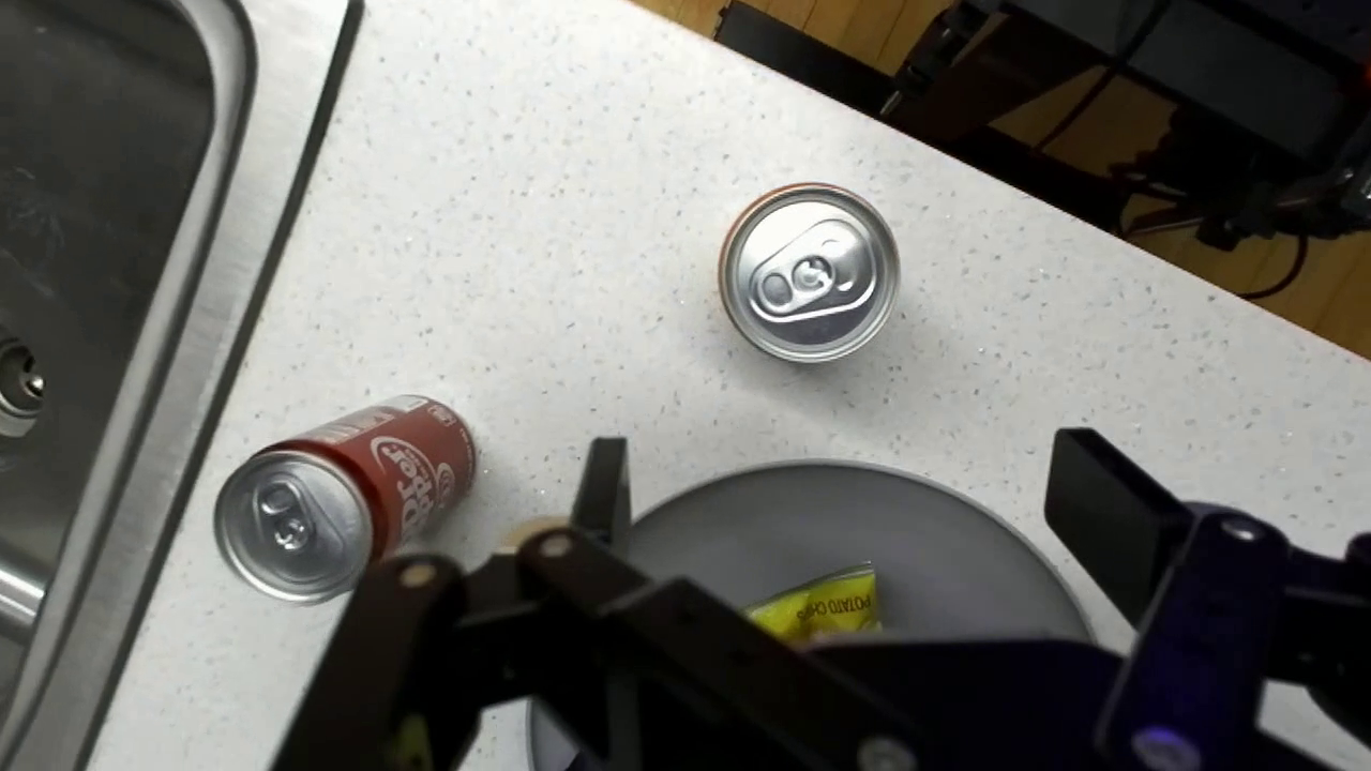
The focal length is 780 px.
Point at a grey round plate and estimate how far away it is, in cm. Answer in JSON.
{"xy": [773, 526], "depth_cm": 35.5}
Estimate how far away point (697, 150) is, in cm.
33.5
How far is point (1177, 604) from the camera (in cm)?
8.9
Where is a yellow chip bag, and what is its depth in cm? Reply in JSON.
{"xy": [830, 606], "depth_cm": 32.9}
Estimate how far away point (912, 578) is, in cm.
35.4
